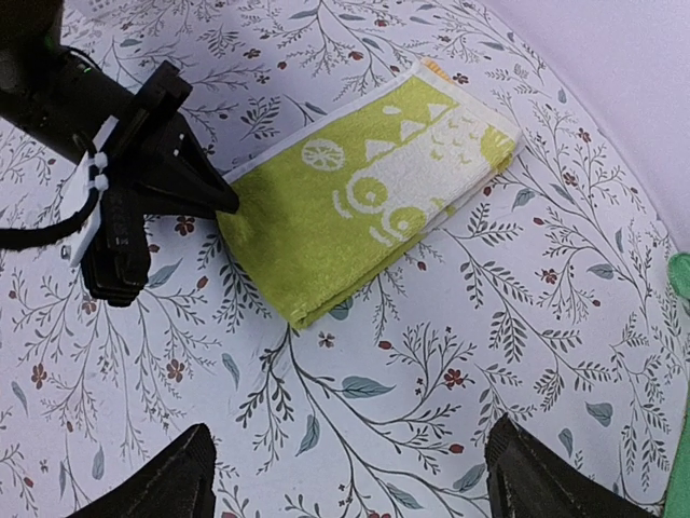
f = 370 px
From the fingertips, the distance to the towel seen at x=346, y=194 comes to seven inches.
